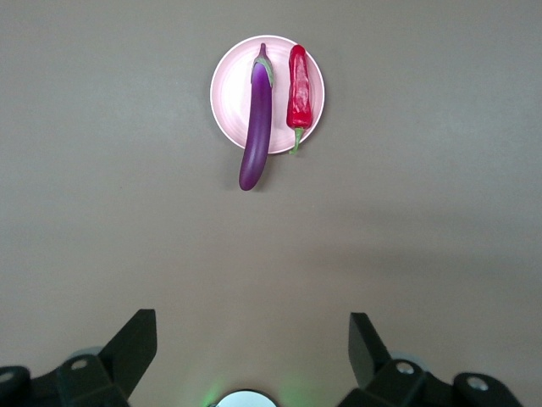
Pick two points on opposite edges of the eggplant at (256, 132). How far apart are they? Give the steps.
Actual size ≈ 22.8 cm
Edges: (250, 188), (266, 55)
Size in the image = √((266 − 250)² + (188 − 55)²) = 134 px
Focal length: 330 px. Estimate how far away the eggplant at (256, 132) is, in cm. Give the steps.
Depth = focal length × actual size / size in the image = 330 × 22.8 / 134 = 56.1 cm
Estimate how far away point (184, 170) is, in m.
0.62
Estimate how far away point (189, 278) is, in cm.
65.1
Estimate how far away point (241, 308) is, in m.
0.66
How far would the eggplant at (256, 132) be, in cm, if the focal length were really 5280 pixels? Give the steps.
Depth = focal length × actual size / size in the image = 5280 × 22.8 / 134 = 898.4 cm
